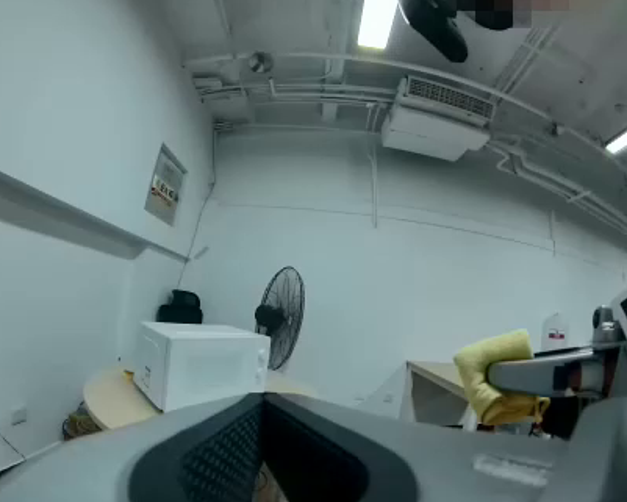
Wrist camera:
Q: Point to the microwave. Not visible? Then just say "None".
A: (204, 360)
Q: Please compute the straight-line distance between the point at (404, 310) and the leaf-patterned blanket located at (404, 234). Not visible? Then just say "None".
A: None
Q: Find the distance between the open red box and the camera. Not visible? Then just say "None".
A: None
